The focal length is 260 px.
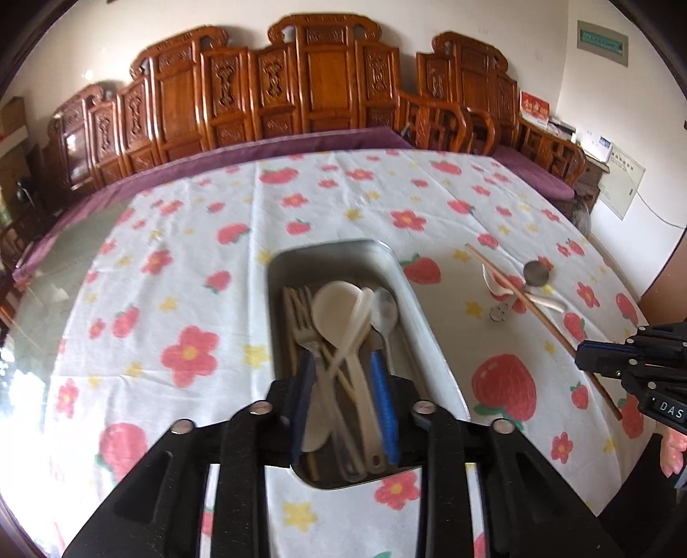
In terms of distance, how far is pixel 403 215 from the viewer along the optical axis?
1.281 ft

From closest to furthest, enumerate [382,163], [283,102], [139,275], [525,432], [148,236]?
1. [525,432]
2. [139,275]
3. [148,236]
4. [382,163]
5. [283,102]

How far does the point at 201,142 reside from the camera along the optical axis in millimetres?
947

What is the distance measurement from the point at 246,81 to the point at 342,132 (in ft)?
1.692

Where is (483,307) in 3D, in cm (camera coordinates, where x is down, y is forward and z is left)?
(1.9, 27.6, -16.2)

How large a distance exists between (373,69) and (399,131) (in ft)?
1.129

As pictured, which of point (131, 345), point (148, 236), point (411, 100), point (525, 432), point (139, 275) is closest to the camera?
point (525, 432)

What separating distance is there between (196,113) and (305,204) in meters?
1.009

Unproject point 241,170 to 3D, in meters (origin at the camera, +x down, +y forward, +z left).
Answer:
(-0.273, 0.515, 0.229)

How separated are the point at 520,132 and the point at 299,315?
1.704m

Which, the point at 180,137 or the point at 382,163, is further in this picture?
the point at 180,137

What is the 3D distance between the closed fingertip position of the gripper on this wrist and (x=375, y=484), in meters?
0.120

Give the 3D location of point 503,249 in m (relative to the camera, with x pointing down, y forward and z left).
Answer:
(-0.065, 0.348, -0.244)

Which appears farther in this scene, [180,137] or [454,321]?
[180,137]

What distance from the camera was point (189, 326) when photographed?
252 mm

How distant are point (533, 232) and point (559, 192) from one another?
0.813 meters

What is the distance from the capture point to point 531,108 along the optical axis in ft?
3.410

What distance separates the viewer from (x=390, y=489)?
6.26 inches

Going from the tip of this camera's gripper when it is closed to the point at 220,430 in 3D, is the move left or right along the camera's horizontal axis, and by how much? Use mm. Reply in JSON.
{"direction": "left", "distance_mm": 39}

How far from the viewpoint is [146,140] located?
0.842 meters

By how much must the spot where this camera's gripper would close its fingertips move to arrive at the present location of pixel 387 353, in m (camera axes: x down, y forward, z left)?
(0.023, 0.109, -0.042)

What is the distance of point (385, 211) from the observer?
39.6 cm

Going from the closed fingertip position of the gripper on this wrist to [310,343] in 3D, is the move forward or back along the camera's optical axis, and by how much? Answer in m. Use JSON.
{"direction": "forward", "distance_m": 0.105}

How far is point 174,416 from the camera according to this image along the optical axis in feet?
0.615

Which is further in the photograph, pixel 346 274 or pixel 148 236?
pixel 148 236

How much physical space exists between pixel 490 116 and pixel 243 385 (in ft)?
3.258

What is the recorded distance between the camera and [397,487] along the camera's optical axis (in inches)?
6.29
